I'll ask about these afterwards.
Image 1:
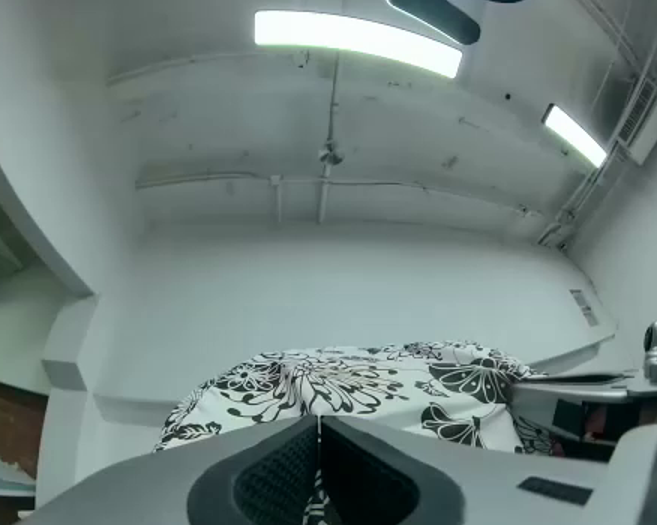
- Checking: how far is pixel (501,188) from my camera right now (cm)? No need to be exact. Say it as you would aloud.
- forty-five centimetres
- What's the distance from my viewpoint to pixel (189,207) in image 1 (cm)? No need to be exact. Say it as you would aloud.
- thirty-seven centimetres
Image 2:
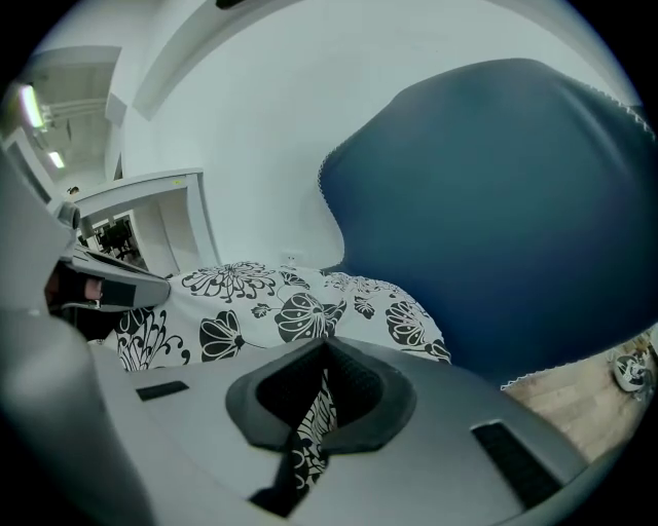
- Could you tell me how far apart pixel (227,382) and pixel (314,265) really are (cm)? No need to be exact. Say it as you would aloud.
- forty-two centimetres
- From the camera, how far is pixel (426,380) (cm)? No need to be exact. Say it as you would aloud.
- five centimetres
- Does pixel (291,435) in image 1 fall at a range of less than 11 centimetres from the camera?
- yep
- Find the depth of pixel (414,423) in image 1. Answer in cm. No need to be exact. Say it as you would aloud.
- twelve centimetres
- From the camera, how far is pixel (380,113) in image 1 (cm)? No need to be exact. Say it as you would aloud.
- thirty-eight centimetres
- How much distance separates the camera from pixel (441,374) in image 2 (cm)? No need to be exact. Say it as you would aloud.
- five centimetres
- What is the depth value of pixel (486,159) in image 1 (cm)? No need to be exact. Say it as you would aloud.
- forty-three centimetres
